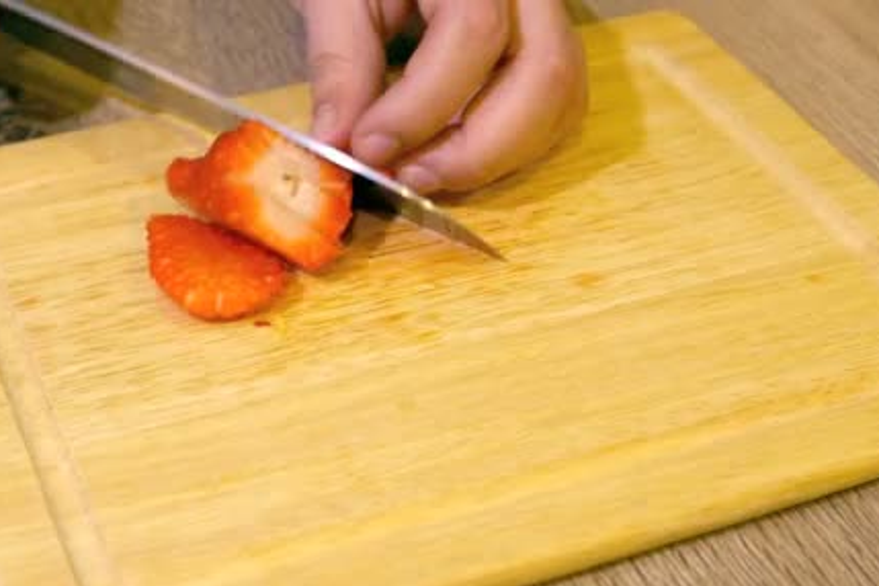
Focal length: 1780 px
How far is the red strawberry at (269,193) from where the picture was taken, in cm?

41.6

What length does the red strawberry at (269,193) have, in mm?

42

